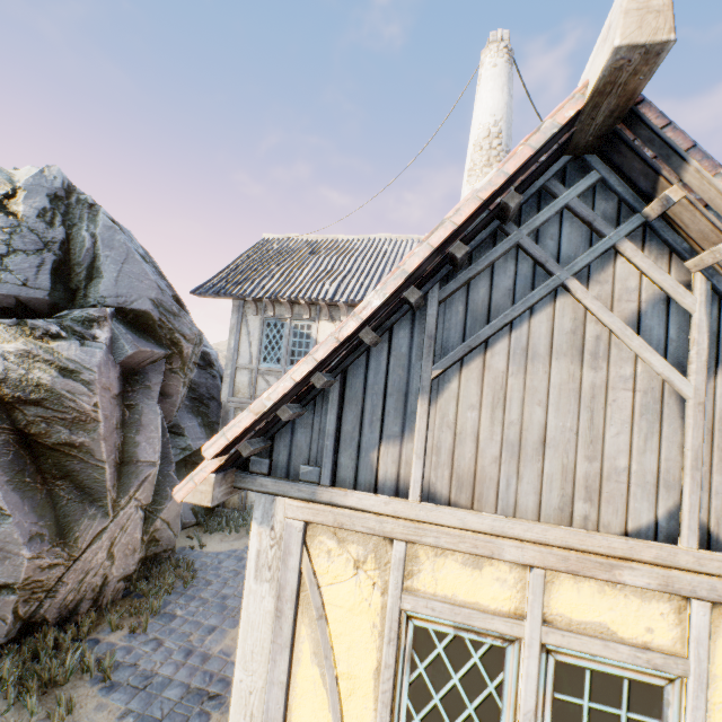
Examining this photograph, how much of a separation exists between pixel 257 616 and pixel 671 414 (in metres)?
3.11

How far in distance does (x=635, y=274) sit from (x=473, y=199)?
1.20 m

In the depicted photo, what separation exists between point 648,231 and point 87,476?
7115 millimetres

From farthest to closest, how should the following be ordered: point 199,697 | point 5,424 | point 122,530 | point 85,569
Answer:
point 122,530 > point 85,569 > point 5,424 > point 199,697

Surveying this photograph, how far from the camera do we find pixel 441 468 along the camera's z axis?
2471 millimetres

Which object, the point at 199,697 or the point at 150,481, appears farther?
the point at 150,481

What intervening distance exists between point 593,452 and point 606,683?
1.35 metres

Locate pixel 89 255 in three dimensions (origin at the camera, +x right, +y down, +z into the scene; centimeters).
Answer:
(-472, -184, 629)

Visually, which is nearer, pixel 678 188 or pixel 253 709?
pixel 678 188

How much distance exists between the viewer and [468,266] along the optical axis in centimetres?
254

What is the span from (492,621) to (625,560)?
0.88 metres

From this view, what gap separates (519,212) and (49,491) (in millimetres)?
6735

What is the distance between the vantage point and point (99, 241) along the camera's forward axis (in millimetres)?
6445

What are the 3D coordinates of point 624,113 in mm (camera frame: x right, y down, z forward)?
(1465, -1377, 2008)

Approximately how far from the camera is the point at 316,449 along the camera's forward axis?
2674 millimetres

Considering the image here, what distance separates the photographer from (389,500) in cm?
248

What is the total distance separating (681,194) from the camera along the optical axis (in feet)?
6.63

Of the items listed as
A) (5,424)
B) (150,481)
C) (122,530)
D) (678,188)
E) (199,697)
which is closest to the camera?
(678,188)

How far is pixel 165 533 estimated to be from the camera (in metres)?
6.91

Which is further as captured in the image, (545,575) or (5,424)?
(5,424)

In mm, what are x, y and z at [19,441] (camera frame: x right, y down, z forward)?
(-4664, 1102, 4934)

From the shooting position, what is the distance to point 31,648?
4570mm

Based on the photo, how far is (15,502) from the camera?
14.9 ft
